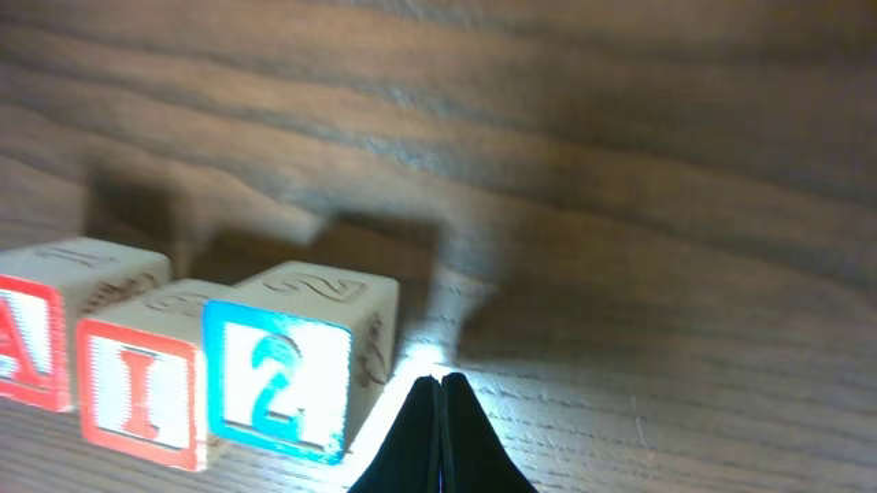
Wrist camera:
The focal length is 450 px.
Estimate how far from the lens the cube at <299, 329> is. Roughly is fine.
Answer:
3 inches
For a 0.8 inches opening, is the cube at <299, 329> narrow enough?
a. Yes
b. No
Answer:
b.
